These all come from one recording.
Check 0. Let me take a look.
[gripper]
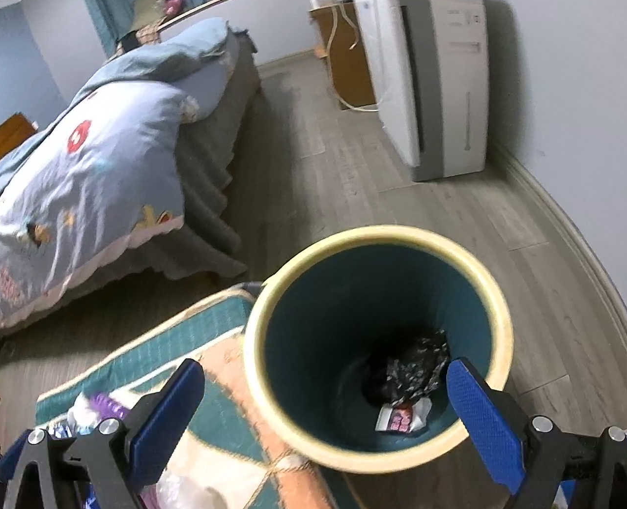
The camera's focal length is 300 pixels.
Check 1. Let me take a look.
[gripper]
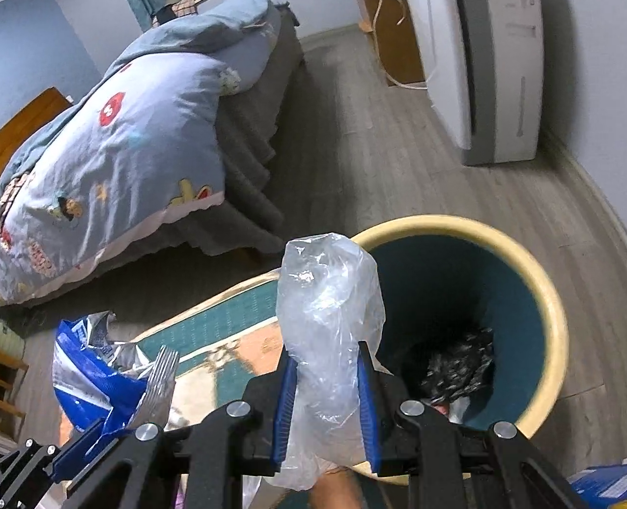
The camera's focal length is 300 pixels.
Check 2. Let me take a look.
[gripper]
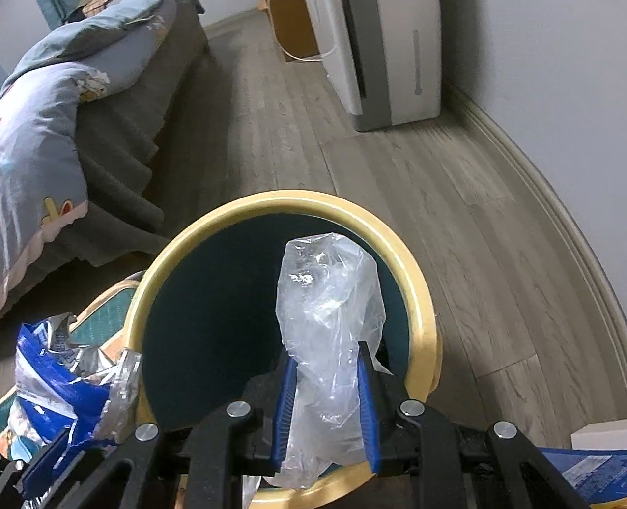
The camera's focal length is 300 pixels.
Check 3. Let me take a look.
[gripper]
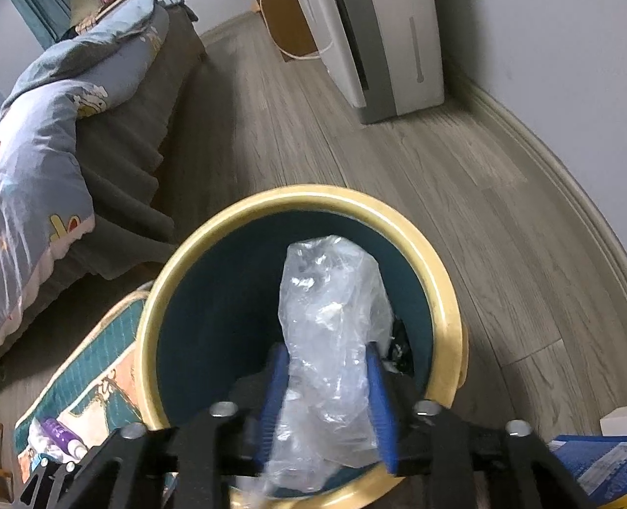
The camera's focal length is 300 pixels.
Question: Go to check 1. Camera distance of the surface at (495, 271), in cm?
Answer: 28.2 cm

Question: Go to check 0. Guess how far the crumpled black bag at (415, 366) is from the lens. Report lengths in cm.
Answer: 40.2 cm

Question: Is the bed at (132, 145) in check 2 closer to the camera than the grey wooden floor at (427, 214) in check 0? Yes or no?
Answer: yes

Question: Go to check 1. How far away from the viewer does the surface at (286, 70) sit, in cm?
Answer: 119.7 cm

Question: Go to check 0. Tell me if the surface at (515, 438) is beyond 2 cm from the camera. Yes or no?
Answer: yes

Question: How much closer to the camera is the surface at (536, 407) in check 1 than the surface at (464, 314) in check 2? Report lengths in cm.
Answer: 26.5 cm

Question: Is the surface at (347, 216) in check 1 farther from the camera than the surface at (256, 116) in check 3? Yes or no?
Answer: no

